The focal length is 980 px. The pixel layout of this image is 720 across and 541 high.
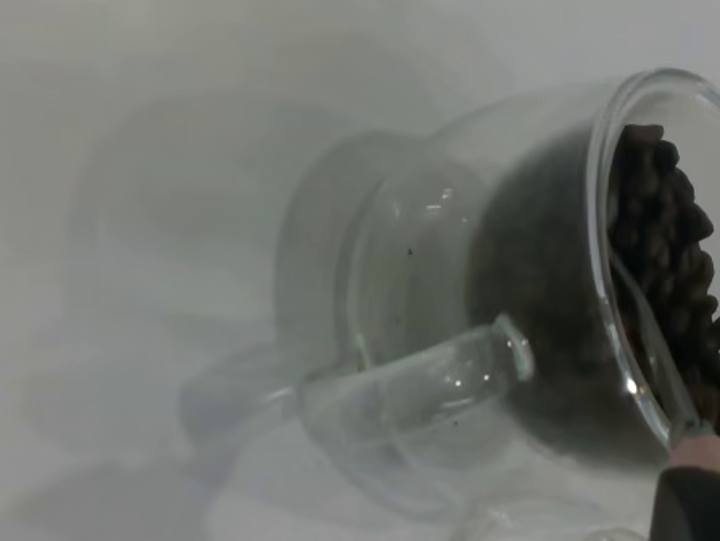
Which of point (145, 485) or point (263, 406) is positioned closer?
point (145, 485)

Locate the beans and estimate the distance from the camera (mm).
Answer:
[678, 266], 218 mm

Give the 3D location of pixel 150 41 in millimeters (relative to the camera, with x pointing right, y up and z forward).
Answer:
(-46, 50, 221)

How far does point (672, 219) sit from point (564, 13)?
0.140 meters

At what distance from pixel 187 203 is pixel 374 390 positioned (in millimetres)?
63

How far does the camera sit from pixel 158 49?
0.222m

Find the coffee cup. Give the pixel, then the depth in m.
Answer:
(482,322), 0.212 m

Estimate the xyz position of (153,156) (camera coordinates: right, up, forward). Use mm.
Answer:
(-44, 24, 214)

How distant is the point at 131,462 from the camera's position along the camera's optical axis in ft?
0.639

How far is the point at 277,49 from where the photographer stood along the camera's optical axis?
246 mm

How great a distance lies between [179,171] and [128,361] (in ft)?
0.146

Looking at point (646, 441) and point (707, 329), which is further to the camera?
point (707, 329)

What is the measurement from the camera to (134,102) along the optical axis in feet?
0.702

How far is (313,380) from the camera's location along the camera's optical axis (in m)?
0.229

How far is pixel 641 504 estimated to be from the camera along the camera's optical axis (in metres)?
0.300

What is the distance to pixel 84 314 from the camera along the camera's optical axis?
195 mm

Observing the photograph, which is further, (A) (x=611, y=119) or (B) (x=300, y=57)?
(B) (x=300, y=57)

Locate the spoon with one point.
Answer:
(654,355)

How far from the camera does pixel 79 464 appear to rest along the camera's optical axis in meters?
0.188

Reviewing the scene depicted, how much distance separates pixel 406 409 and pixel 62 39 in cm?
11.3
